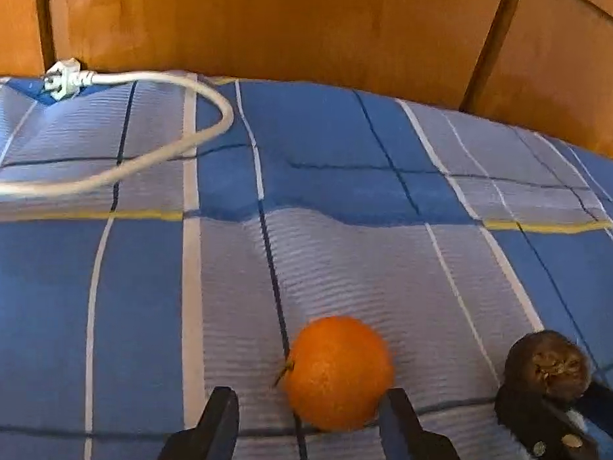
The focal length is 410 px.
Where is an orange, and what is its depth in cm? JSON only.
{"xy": [339, 373], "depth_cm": 12.4}
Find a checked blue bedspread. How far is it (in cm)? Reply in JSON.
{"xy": [48, 307], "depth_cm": 13.9}
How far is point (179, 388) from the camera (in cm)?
13.8
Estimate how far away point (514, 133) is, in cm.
33.5
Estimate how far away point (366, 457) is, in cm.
13.6
